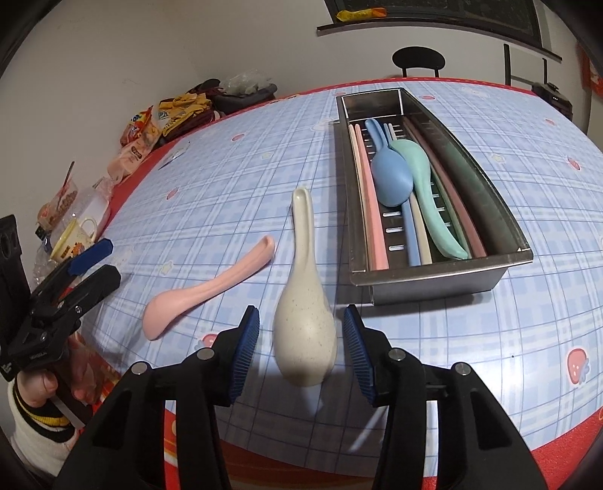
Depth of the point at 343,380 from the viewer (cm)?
10.9 cm
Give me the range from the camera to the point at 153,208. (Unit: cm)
33.2 cm
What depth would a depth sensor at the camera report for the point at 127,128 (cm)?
62.7 cm
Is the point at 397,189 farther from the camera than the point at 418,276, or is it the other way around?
the point at 397,189
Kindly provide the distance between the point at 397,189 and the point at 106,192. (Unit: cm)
75.5 cm
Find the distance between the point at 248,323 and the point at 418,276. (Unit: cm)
7.8 cm
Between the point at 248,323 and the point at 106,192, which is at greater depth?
the point at 106,192
